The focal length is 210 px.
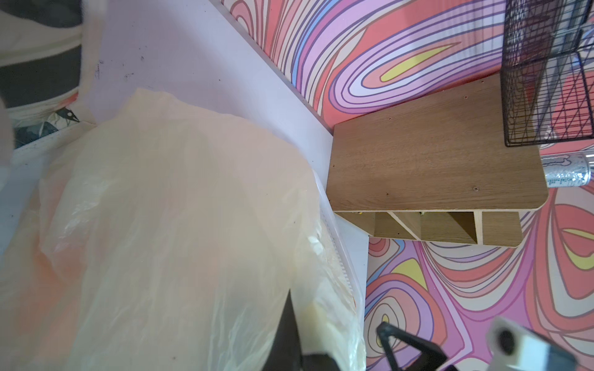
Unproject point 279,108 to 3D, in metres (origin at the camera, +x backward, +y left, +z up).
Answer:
(-0.465, 0.044, 0.155)

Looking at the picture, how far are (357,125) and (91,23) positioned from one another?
56.1 centimetres

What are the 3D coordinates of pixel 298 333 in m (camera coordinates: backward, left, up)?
(-0.067, 0.000, -0.046)

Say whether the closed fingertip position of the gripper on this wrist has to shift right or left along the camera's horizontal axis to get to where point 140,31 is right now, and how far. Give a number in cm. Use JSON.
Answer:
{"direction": "left", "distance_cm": 20.8}

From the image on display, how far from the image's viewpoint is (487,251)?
2.005 feet

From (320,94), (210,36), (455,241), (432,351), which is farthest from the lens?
(455,241)

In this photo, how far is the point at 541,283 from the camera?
0.53m

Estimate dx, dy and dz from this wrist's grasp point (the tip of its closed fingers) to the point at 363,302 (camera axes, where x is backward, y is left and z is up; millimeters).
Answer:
(-616, -223, -334)

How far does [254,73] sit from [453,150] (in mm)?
425

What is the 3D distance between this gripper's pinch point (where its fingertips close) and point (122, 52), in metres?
0.34

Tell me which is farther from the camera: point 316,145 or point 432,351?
point 316,145

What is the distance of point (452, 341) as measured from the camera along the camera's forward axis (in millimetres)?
586

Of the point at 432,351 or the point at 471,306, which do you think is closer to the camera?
the point at 432,351

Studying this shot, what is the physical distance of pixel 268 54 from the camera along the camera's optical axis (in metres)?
0.47

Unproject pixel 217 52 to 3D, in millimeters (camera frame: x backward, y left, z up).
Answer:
(-359, 141, 209)

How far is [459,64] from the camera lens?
42.7cm

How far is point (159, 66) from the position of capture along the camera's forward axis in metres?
0.29

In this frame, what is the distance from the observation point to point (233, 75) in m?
0.38

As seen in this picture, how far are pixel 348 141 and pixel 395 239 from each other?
1.377 feet

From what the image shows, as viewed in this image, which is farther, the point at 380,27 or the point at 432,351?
the point at 380,27

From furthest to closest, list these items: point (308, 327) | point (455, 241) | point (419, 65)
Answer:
point (455, 241) → point (419, 65) → point (308, 327)

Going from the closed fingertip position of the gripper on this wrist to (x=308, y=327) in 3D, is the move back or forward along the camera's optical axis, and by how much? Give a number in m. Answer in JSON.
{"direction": "back", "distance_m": 0.025}

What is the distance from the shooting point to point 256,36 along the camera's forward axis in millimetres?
441

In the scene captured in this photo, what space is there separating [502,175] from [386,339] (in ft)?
1.08

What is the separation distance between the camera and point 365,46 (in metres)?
0.43

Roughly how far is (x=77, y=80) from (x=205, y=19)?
26.9cm

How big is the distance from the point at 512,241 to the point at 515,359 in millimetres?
506
